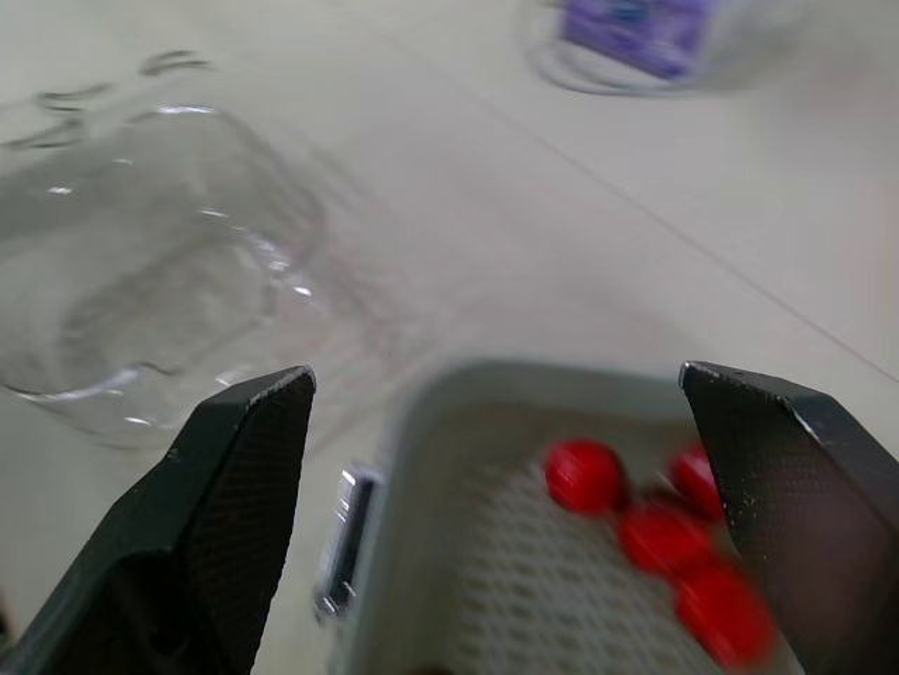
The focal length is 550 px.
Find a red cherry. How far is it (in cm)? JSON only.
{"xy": [582, 470], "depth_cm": 20.9}
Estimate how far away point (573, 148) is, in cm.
37.8
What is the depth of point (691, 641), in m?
0.20
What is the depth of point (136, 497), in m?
0.06
